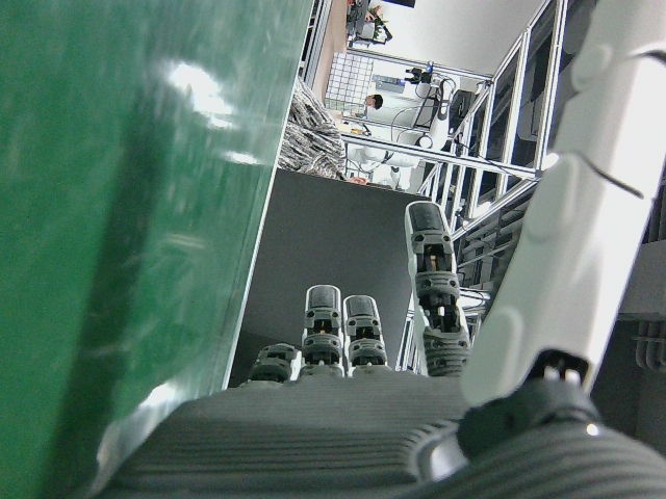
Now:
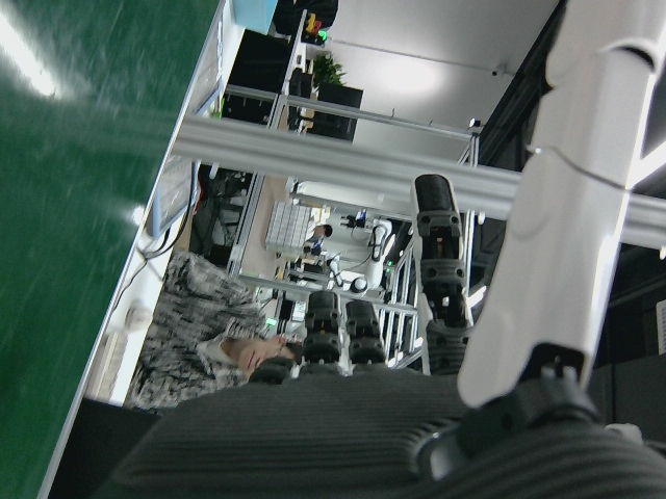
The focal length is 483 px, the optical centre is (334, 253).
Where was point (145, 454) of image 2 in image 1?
on the gripper
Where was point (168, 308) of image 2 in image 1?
hidden
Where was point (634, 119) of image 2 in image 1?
moved
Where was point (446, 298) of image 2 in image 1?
moved
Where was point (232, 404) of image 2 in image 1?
on the gripper
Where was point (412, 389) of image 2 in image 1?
on the gripper
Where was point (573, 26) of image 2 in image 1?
moved
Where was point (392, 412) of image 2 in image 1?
on the gripper
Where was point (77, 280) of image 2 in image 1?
out of view
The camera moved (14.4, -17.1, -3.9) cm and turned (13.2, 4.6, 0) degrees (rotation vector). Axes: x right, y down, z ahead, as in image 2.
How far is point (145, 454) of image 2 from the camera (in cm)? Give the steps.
Same point in image 1: it moves with the camera, so can't triangulate
Estimated depth: about 7.9 cm
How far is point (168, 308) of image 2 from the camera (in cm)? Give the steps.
Same point in image 1: hidden, so can't triangulate
Estimated depth: about 163.3 cm
